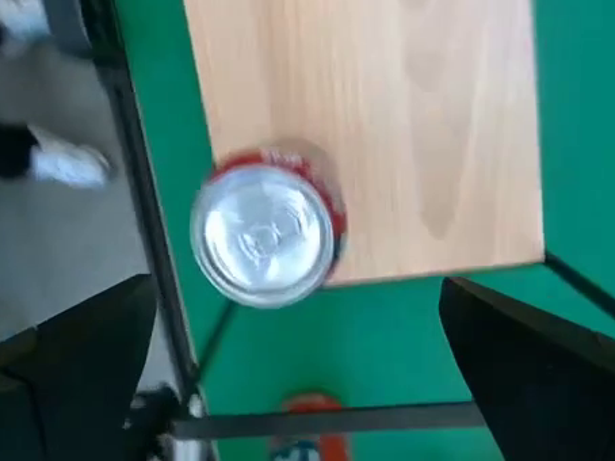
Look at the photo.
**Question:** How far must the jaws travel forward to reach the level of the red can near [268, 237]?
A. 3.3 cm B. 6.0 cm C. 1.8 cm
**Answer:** B

